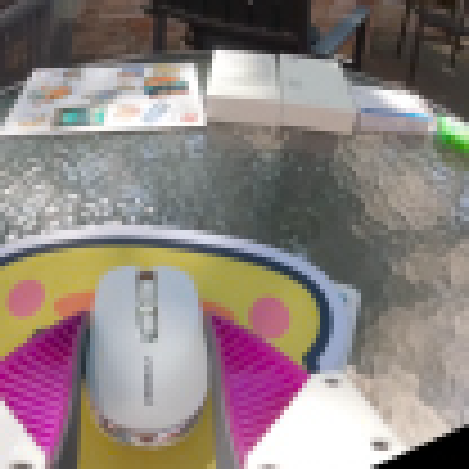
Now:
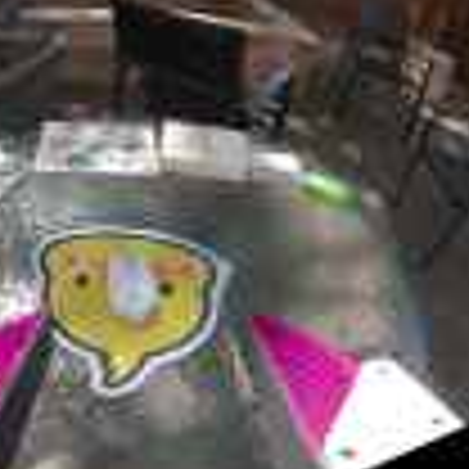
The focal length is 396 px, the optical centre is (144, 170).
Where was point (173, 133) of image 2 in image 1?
[228, 63]
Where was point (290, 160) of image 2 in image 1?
[411, 99]
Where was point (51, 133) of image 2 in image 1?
[38, 82]
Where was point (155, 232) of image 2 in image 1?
[203, 232]
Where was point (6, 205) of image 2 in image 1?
out of view
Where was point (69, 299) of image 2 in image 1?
hidden
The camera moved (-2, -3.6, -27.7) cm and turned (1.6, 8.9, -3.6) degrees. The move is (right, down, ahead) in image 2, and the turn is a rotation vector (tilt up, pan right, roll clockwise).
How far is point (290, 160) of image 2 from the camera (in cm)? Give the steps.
Same point in image 1: (411, 99)
Lens distortion: too large to triangulate
Estimated depth ~ 70.5 cm
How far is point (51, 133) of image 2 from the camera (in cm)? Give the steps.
Same point in image 1: (38, 82)
Lens distortion: too large to triangulate
Estimated depth ~ 73.1 cm
